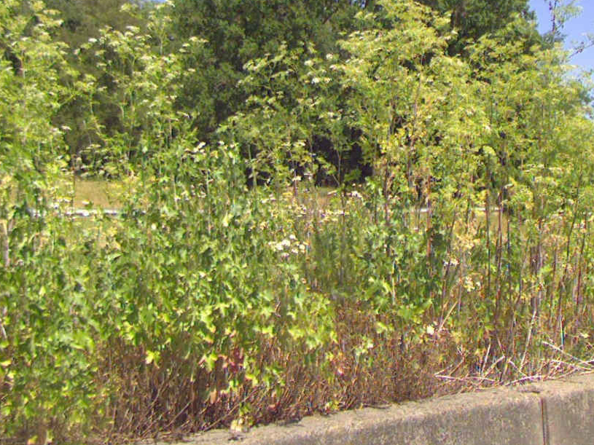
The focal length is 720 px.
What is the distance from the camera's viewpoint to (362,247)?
277 centimetres

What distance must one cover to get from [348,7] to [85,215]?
1.23 meters

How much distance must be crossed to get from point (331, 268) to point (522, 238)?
88 cm

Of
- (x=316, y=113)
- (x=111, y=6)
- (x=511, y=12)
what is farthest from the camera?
(x=511, y=12)

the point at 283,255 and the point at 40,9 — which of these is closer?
the point at 40,9

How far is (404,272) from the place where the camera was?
2.67 metres

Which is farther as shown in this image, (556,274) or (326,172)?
(556,274)

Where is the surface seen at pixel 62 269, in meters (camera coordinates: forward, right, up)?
(2.49, -0.82, -0.16)

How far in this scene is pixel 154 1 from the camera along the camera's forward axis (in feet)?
9.08

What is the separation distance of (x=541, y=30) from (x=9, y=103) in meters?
2.45

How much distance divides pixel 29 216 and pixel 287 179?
1.35m

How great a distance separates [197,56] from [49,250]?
160 ft

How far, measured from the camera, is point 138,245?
2.20 meters

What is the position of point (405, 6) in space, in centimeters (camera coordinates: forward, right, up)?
(274, 42, 80)

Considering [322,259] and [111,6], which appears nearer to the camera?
[111,6]

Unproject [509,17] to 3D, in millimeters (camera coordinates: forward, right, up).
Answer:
(3657, 1085, 1011)

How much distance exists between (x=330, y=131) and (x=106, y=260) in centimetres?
129

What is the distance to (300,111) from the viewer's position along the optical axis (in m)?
3.37

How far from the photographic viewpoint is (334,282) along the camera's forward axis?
3.23 meters

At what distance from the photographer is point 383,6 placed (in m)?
2.75

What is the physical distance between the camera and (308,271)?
3.21 m

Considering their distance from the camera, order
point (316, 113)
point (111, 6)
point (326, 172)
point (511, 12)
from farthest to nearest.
point (511, 12) → point (326, 172) → point (316, 113) → point (111, 6)

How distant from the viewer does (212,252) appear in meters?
2.25
